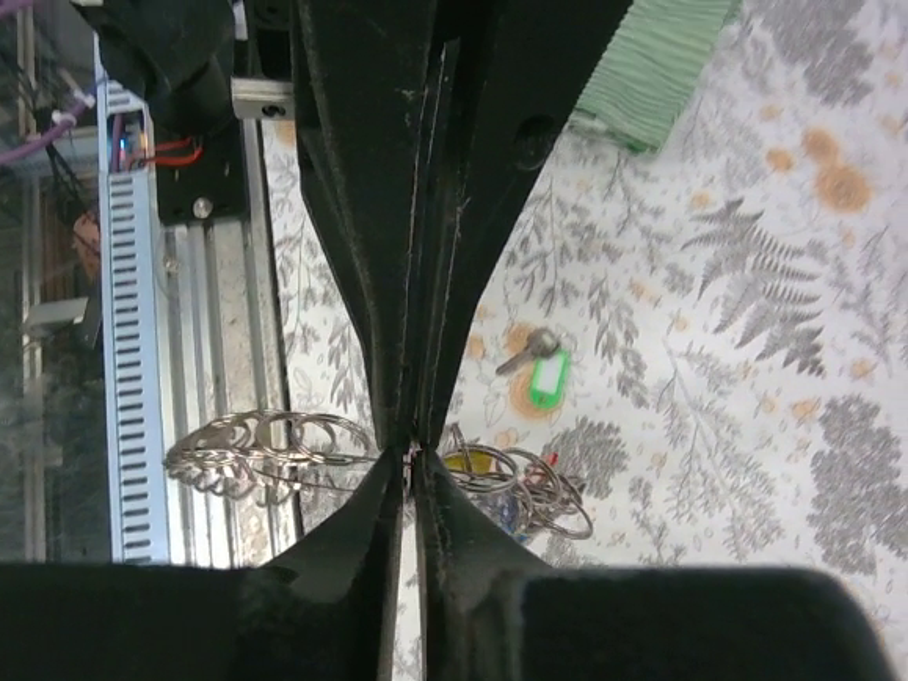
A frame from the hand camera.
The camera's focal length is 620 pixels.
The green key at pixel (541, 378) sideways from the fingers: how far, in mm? 96 to the right
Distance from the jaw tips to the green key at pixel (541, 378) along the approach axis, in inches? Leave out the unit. 8.5
